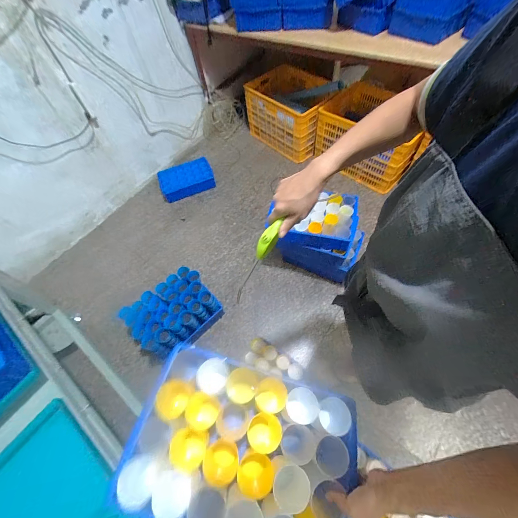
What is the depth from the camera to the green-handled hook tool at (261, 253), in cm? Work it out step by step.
Edges: (283, 219), (237, 293)
Real size across the view ≈ 16.7 cm
Size in the image = √((283 − 237)² + (293 − 219)²) = 87 px
Focal length ≈ 240 px
Depth = focal length × real size / size in the image = 240 × 16.7 / 87 = 46.1 cm
